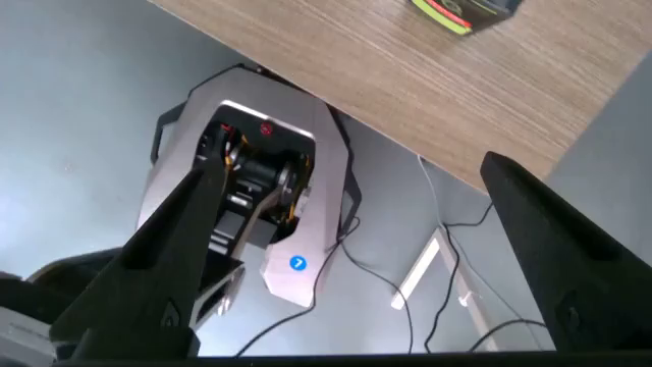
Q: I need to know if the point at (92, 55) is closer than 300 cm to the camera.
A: yes
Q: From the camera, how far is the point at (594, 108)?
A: around 30 cm
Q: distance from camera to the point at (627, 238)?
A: around 114 cm
